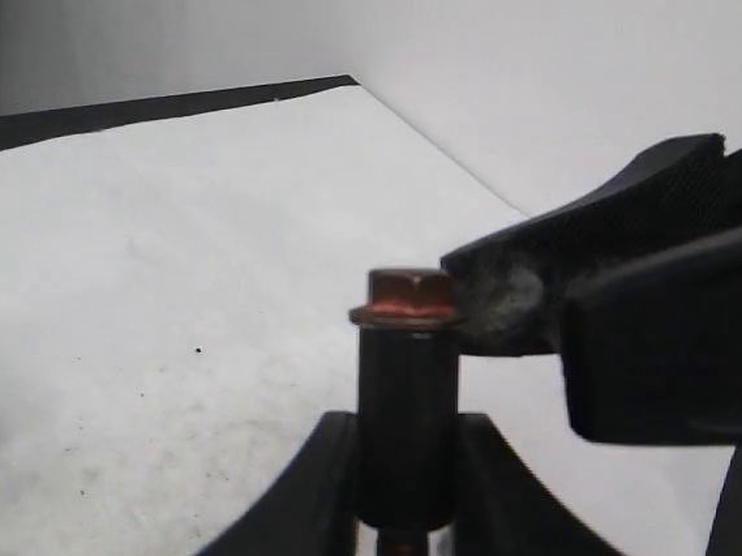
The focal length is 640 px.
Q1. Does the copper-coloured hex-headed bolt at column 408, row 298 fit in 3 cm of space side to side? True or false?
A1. true

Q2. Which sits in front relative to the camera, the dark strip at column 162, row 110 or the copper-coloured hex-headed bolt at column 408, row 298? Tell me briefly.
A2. The copper-coloured hex-headed bolt, by the look of it.

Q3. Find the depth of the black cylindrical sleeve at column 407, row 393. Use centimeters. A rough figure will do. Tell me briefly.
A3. The black cylindrical sleeve at column 407, row 393 sits about 10 cm away.

